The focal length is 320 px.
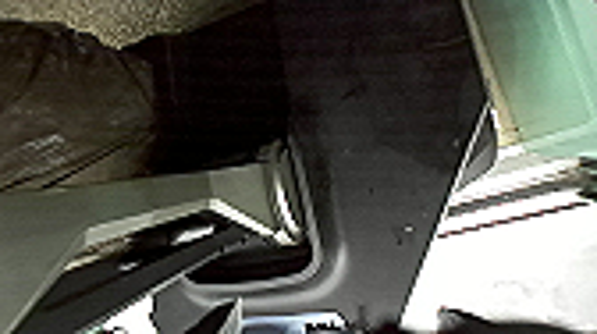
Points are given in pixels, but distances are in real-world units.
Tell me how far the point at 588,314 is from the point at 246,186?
2.406 feet

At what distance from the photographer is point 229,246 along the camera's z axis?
28.8 centimetres

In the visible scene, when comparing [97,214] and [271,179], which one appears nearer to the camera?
[97,214]

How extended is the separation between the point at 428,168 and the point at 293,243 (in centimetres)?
17.7

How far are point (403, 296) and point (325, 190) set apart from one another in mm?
154

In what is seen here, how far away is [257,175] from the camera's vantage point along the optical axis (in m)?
0.326

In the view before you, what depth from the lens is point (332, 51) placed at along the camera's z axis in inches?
16.15

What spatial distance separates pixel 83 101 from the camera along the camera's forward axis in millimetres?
319

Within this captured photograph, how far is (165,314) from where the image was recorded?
47.6cm

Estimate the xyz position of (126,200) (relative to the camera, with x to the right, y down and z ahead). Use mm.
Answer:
(-101, 20, 189)

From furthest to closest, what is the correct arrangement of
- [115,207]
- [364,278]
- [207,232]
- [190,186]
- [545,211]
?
[545,211]
[364,278]
[207,232]
[190,186]
[115,207]

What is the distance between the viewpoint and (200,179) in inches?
10.03

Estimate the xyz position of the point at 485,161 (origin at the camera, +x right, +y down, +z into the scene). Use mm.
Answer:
(233, -7, 400)

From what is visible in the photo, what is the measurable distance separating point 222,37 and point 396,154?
30.5cm

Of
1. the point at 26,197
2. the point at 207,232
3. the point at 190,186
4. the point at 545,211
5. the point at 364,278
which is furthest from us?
the point at 545,211

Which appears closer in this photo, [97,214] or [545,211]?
[97,214]

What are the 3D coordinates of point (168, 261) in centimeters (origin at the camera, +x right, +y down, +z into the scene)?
(-8.9, 6.5, 22.2)

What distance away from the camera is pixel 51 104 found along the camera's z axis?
0.290 metres

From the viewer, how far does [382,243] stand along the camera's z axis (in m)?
0.379

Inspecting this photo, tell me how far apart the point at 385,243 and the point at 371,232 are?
0.79 inches

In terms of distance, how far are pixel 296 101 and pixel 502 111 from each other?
0.406 m

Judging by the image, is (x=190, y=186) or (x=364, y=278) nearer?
(x=190, y=186)

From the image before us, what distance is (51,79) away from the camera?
0.296 metres
